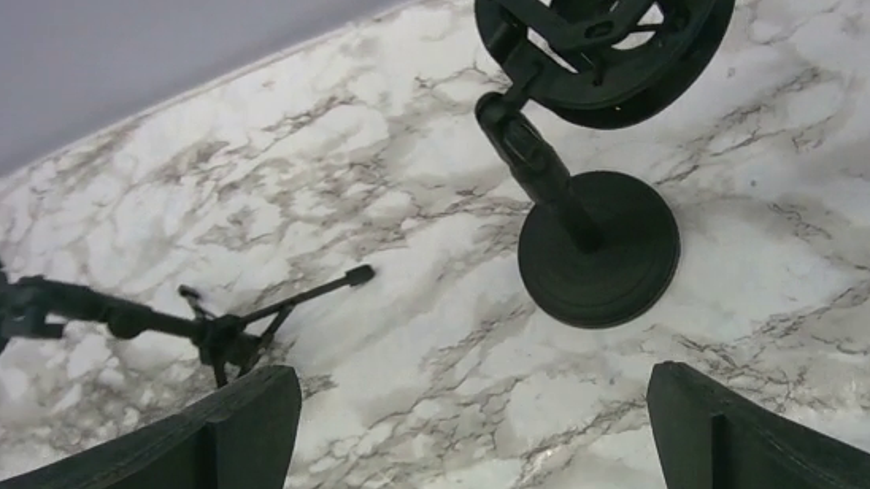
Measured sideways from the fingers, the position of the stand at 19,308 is 258 millimetres to the left.
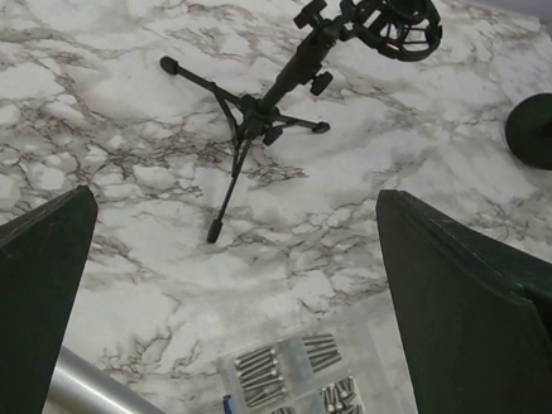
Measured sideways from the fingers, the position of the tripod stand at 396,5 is 122 millimetres to the right.
